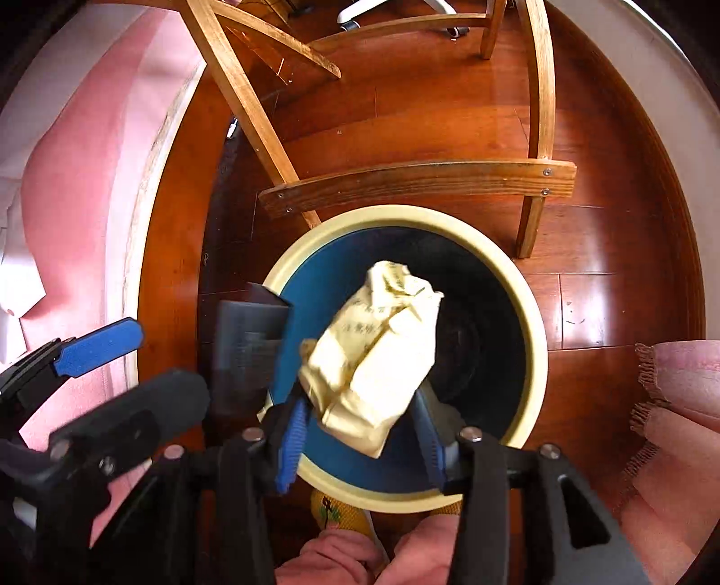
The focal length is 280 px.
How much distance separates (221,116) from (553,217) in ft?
2.170

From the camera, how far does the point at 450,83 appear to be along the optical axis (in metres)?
0.433

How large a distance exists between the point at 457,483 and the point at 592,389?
447mm

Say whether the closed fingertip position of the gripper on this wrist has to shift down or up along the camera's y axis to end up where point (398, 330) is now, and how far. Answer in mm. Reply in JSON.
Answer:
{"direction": "up", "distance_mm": 29}

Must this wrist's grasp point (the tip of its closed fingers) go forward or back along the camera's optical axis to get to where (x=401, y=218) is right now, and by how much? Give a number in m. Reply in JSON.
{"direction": "forward", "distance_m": 0.064}

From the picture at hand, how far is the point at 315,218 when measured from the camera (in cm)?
41.5

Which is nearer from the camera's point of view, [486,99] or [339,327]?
[339,327]

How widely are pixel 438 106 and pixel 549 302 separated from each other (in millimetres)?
440

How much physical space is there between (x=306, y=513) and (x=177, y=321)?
0.484m

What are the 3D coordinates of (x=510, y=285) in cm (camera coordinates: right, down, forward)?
(10.0, -1.6, 16.6)

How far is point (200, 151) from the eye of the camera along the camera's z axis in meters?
0.378

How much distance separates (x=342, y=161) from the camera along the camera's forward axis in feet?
1.655

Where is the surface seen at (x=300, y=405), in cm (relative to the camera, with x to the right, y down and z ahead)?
(-2.4, 3.8, 10.2)

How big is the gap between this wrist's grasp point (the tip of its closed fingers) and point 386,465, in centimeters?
14.7

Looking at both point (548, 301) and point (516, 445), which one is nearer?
point (516, 445)

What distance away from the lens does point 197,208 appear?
1.291 feet

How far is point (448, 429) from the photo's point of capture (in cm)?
8.0

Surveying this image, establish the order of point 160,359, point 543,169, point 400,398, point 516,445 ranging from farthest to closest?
1. point 160,359
2. point 543,169
3. point 516,445
4. point 400,398

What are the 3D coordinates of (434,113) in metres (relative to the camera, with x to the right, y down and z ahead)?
(0.150, -0.400, 0.443)

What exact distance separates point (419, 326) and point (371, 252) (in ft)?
0.526

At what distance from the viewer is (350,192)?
32.0 centimetres

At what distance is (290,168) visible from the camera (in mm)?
351

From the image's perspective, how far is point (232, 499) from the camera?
51mm

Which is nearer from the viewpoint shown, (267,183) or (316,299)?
(316,299)

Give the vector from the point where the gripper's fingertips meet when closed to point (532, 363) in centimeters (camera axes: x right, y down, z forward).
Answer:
(11.3, -0.1, 2.7)

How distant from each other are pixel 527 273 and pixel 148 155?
2.023ft

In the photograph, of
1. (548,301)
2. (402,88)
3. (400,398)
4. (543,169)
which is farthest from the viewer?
(402,88)
